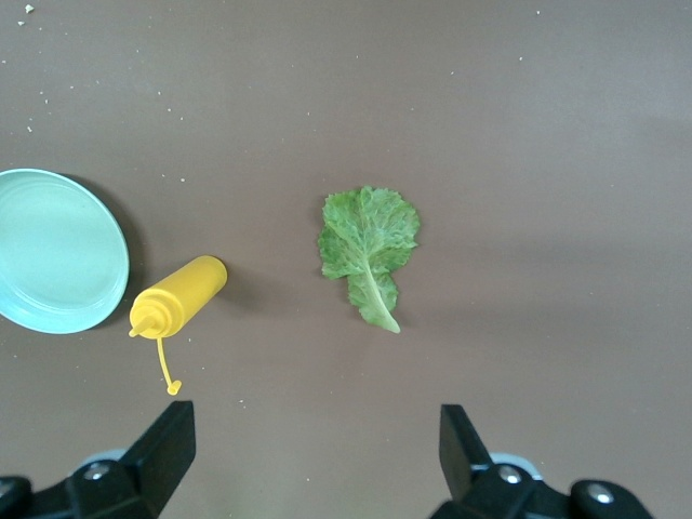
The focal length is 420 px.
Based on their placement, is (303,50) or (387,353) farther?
(387,353)

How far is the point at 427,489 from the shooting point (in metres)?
0.590

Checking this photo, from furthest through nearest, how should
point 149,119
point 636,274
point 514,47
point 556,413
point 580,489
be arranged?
point 556,413 > point 636,274 > point 149,119 > point 514,47 > point 580,489

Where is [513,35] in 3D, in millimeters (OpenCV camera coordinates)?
(173, -238, 436)

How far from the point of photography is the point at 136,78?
17.93 inches

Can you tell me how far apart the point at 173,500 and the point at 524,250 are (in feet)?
1.971

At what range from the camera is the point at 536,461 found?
57.3cm

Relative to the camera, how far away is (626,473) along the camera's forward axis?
0.574 metres

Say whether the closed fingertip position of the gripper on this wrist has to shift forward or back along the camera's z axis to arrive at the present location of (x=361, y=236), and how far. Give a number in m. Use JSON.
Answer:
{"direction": "forward", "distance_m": 0.311}

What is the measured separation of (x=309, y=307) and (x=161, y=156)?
0.811 feet

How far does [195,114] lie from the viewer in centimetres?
46.4

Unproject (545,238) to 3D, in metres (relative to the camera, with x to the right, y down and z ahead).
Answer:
(0.231, -0.027, 0.490)

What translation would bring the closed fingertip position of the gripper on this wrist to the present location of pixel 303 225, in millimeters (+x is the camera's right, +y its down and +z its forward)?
(-43, -102, 330)

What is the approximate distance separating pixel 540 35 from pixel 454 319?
328mm

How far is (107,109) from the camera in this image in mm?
465

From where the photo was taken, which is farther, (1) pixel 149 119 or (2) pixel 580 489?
(1) pixel 149 119

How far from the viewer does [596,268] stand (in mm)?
498

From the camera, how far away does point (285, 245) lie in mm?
501

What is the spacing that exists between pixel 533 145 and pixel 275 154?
11.39 inches

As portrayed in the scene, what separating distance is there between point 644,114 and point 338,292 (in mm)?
395

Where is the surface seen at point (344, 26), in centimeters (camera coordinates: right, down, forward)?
(-0.5, -24.7, 43.7)

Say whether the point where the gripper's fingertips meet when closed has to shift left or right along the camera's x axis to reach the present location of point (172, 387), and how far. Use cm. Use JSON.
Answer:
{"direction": "left", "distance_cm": 16.7}

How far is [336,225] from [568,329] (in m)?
0.317

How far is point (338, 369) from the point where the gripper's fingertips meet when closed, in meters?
0.386

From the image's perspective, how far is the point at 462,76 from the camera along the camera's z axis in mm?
447

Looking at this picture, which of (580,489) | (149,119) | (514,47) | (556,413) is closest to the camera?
(580,489)
